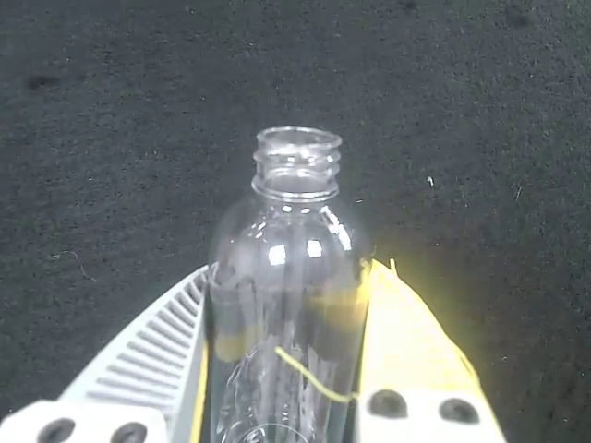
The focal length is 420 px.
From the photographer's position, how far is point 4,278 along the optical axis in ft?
0.705

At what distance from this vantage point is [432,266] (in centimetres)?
23.2

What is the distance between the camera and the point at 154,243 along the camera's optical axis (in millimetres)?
221

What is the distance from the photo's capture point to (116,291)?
8.66 inches

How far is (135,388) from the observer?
8.5 cm

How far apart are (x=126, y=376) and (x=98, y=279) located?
5.86 inches

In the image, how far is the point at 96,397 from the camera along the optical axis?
0.081 metres

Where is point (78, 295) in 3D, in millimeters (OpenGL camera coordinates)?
(-113, -38, -218)

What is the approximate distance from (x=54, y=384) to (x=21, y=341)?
0.091 ft

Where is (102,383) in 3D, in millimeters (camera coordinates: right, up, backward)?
(-39, -32, -84)

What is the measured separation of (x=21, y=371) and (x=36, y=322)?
26 millimetres

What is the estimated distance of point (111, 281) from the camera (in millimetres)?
220

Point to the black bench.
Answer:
[111,111]

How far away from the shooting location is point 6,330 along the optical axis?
21.4cm
